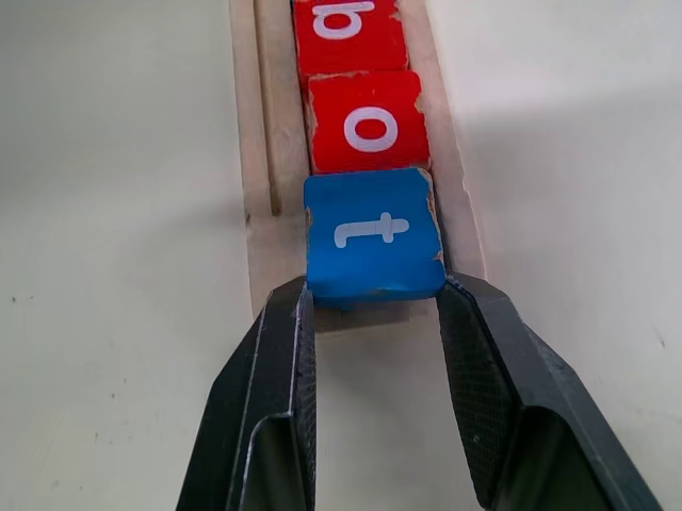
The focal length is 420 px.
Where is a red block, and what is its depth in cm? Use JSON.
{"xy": [368, 127], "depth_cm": 11.3}
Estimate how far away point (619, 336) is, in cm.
11.1
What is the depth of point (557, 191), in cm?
12.2
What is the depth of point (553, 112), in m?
0.13
